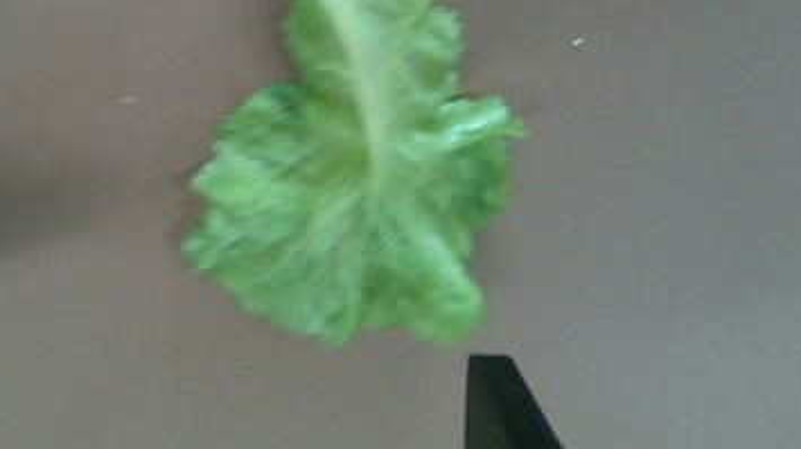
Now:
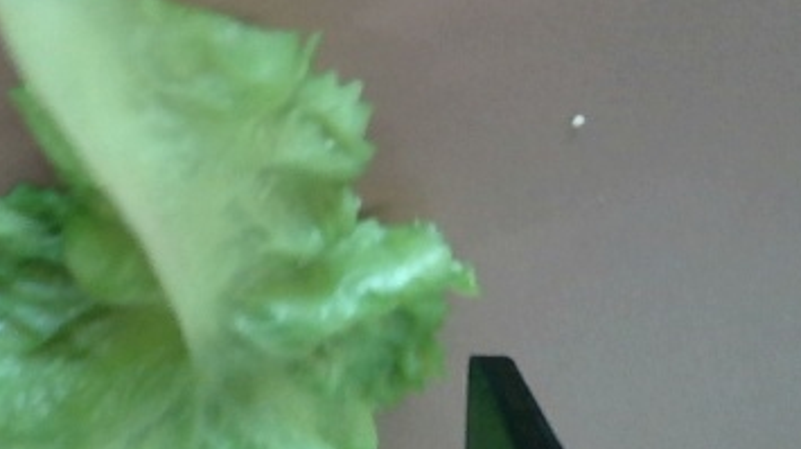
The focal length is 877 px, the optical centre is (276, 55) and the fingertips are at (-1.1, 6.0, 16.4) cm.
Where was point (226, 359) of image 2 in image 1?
[389, 166]
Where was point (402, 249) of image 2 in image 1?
[481, 110]
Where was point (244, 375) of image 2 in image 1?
[398, 180]
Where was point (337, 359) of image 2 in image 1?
[446, 188]
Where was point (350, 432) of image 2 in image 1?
[456, 238]
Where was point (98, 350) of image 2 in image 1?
[314, 173]
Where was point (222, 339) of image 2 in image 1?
[388, 151]
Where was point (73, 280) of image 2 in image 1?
[300, 135]
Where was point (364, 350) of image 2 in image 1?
[461, 189]
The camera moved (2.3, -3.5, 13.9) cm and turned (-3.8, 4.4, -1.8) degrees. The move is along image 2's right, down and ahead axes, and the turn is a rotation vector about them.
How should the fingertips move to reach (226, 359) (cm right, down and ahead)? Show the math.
In image 1: (389, 166)
Lens distortion: small
Corrected for the turn = (389, 166) rotated by (3.8, -4.4, 1.8) degrees = (318, 109)
Parallax in y = 109 - 359 = -250 px
Pixels from centre = 109 - 55 = 54 px
Depth = (focal length × move down - pixels from centre × move ahead) / parallax = (877 × (-3.5) - 54 × 13.9) / (-250) = (-3069.5 - 750.6) / (-250) = -3820.1 / (-250) = 15.3 cm
Right of the camera = (x - centre x) × depth / focal length = (226 - 276) × 15.3 / 877 = -0.9 cm
Down from the camera = (y - centre y) × depth / focal length = (359 - 55) × 15.3 / 877 = 5.3 cm
Offset = (right, down, depth) - fingertips = (-0.9, 5.3, 15.3) - (-1.1, 6.0, 16.4) = (0.2, -0.7, -1.1) cm
Between the fingers? yes
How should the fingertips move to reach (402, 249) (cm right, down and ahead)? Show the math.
In image 1: (481, 110)
Lens distortion: small
Corrected for the turn = (481, 110) rotated by (3.8, -4.4, 1.8) degrees = (410, 57)
Parallax in y = 57 - 249 = -192 px
Pixels from centre = 57 - 55 = 2 px
Depth = (focal length × move down - pixels from centre × move ahead) / parallax = (877 × (-3.5) - 2 × 13.9) / (-192) = (-3069.5 - 27.8) / (-192) = -3097.3 / (-192) = 16.1 cm
Right of the camera = (x - centre x) × depth / focal length = (402 - 276) × 16.1 / 877 = 2.3 cm
Down from the camera = (y - centre y) × depth / focal length = (249 - 55) × 16.1 / 877 = 3.6 cm
Offset = (right, down, depth) - fingertips = (2.3, 3.6, 16.1) - (-1.1, 6.0, 16.4) = (3.4, -2.4, -0.3) cm
Between the fingers? no
